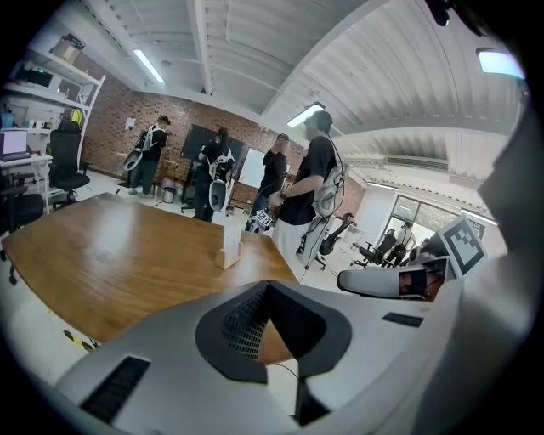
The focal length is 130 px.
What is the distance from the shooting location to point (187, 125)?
2437mm

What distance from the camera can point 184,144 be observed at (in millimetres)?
2029

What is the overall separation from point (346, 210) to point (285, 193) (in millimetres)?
5350

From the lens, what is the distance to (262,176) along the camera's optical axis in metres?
3.202

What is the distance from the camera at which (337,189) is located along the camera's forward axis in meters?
0.764

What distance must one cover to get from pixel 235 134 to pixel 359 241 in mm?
6095

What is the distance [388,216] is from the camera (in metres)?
4.279

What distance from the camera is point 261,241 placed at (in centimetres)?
67.2

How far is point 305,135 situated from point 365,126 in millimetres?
1894

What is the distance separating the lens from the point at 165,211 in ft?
1.808

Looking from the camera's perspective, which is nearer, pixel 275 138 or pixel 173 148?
pixel 173 148

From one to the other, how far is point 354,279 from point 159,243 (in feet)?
1.745

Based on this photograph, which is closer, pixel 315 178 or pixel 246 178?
pixel 315 178

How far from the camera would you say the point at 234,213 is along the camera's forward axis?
3116 millimetres

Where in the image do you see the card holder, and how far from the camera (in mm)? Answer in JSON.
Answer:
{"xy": [230, 247], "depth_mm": 408}

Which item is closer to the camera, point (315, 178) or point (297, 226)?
point (315, 178)

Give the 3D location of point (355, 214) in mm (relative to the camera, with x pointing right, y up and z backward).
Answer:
(4068, 59, -5436)

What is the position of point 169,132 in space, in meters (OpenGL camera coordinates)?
(-2.425, 2.034, -2.320)
